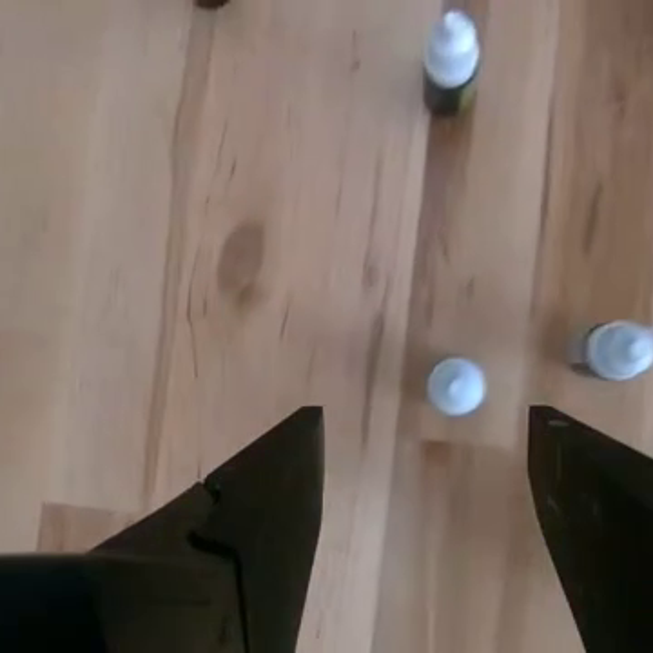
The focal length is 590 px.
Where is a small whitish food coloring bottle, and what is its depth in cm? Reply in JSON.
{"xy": [617, 350], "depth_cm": 17.2}
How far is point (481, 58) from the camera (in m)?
0.220
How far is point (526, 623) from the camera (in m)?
0.207
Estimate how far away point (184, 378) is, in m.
0.221
